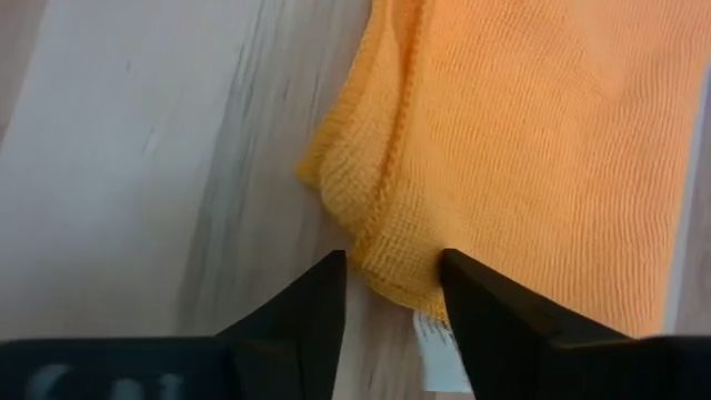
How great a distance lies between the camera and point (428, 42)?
0.375ft

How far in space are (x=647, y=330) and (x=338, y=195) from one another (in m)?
0.137

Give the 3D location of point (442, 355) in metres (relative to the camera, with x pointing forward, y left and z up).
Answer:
(0.118, -0.028, -0.050)

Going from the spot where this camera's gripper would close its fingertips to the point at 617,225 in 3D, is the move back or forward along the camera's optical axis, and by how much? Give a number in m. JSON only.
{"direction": "forward", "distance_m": 0.030}

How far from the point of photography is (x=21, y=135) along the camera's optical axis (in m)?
0.082

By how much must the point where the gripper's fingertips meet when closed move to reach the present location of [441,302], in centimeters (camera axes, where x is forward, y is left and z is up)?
(0.1, -1.5, -1.1)

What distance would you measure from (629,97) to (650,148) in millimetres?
23

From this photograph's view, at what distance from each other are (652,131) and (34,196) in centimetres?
21.0

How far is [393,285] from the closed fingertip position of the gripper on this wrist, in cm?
0.7

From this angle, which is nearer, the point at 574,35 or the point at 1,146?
the point at 1,146

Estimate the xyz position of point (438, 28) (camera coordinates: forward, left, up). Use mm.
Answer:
(117, -26, 57)

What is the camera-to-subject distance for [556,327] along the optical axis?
0.060 meters

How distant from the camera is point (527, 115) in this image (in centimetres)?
12.8

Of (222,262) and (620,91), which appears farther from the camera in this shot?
(620,91)

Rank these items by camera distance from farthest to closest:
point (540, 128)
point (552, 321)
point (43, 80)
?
point (540, 128)
point (43, 80)
point (552, 321)

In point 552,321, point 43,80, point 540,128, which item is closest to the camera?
point 552,321

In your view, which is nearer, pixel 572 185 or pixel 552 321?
pixel 552 321

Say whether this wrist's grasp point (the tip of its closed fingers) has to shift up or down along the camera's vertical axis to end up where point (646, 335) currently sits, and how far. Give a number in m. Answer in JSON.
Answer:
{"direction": "down", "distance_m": 0.032}

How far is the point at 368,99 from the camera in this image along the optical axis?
101mm

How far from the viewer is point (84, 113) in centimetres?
8.6

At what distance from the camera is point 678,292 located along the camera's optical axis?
176 millimetres

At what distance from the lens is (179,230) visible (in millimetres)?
94

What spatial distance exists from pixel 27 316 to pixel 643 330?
0.650 feet

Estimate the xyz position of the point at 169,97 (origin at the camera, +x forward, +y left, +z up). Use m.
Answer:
(0.093, 0.049, 0.028)

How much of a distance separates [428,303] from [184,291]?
6.9cm

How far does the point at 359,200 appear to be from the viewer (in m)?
0.100
